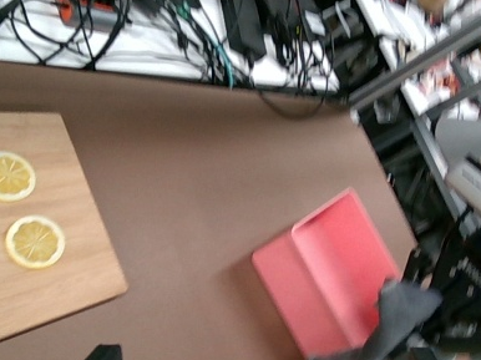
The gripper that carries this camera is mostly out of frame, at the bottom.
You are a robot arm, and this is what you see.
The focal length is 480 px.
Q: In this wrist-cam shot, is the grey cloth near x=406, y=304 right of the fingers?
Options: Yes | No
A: Yes
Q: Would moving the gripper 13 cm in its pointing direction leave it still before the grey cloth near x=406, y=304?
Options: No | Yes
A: Yes
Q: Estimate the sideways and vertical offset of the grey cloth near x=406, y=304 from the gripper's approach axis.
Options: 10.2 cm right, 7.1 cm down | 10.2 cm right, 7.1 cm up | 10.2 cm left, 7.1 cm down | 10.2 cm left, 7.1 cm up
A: 10.2 cm right, 7.1 cm down
